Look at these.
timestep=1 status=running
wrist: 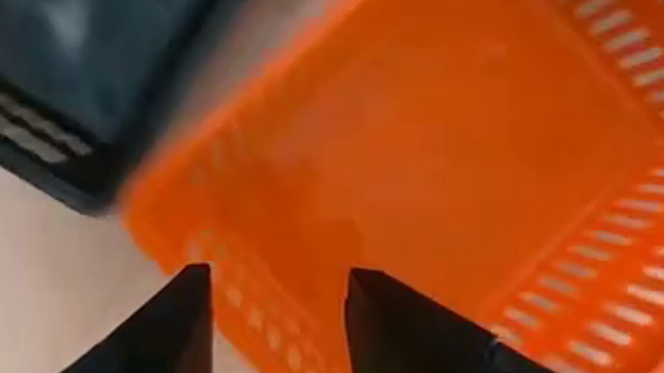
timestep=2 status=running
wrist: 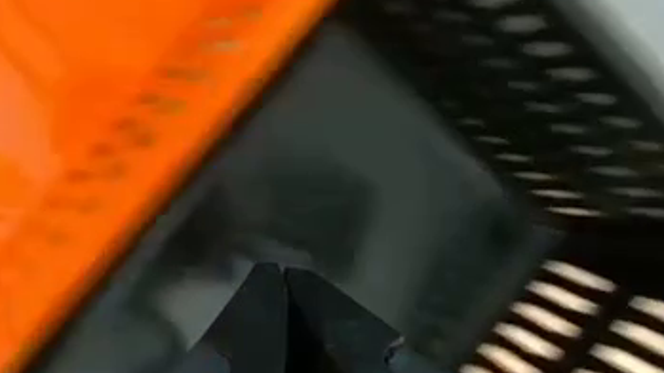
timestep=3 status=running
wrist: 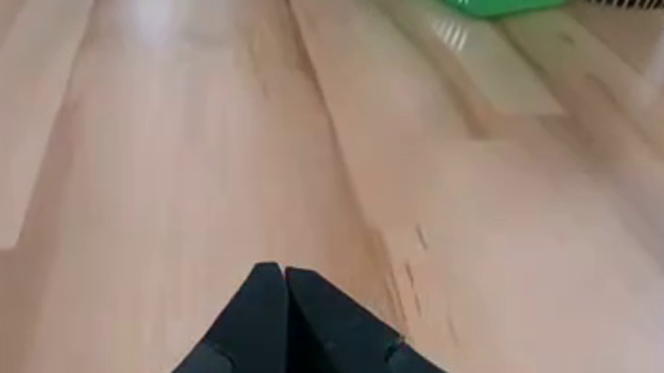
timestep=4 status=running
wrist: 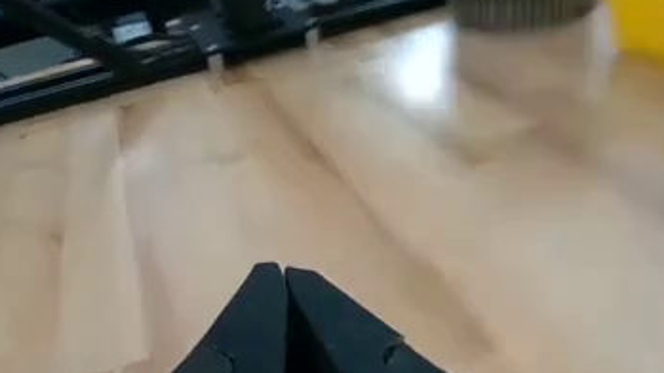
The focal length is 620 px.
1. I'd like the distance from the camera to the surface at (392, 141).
The depth is 43.8 cm.
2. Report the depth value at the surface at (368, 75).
Looks like 56.0 cm.
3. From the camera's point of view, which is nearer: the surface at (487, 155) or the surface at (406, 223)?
The surface at (406, 223), it seems.
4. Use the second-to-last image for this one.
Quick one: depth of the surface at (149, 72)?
Estimated at 33.3 cm.
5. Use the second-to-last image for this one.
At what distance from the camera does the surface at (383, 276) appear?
Somewhere near 23.9 cm.
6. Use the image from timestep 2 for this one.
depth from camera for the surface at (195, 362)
Around 6.9 cm.
